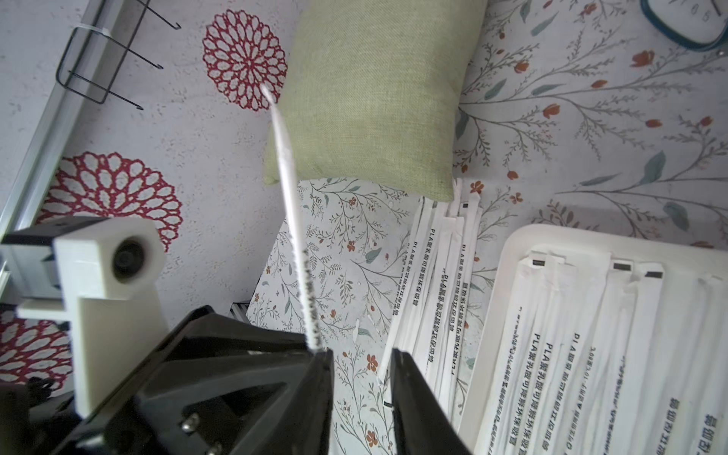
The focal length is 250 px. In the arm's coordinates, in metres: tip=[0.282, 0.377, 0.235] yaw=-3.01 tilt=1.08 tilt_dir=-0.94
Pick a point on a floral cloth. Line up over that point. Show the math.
Floral cloth: at (592, 130)
Going straight down, the gripper lands at: (513, 356)
Error right in the picture ≈ 0.110 m
Error up in the picture ≈ 0.191 m
Picture right, in the arm's axes = (cos(yaw), sin(yaw)) = (cos(-3.01), sin(-3.01)) = (-0.991, -0.131)
Picture up, in the arm's axes = (-sin(yaw), cos(yaw)) = (0.131, -0.991)
Move = error right × picture right + error up × picture up = 0.110 × (-0.991, -0.131) + 0.191 × (0.131, -0.991) = (-0.084, -0.204) m
New position = tip + move = (0.282, 0.377) + (-0.084, -0.204) = (0.198, 0.173) m
Length of the move = √((-0.084)² + (-0.204)²) = 0.221 m
Lined up before moving (within 0.02 m)? 0.221 ≥ 0.02, so no
